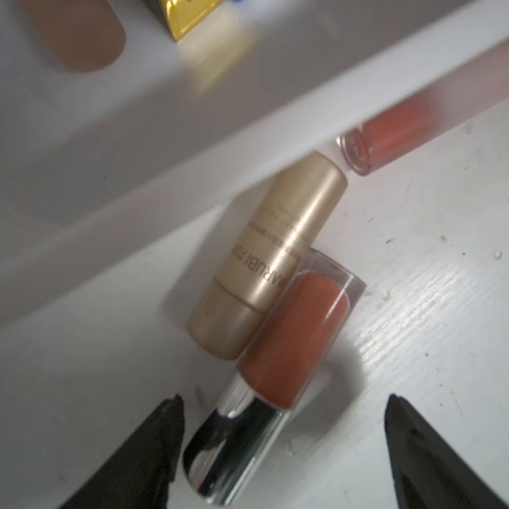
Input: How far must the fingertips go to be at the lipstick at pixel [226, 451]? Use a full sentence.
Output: Distance from the claw tips to the lipstick at pixel [226, 451] is estimated at 2.1 cm.
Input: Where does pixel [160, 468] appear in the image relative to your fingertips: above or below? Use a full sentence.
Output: Pixel [160, 468] appears below the fingertips in the image.
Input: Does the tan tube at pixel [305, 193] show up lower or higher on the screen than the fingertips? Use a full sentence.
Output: The tan tube at pixel [305, 193] is higher in the photo.
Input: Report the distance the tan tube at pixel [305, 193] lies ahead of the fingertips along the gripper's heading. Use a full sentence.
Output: Depth-wise, along the approach, the tan tube at pixel [305, 193] lies in front of the fingers by 2.3 cm.
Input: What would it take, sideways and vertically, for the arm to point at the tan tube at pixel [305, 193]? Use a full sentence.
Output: Lining the jaws up with the tan tube at pixel [305, 193] requires a translation of 0.6 cm right and 6.3 cm up.
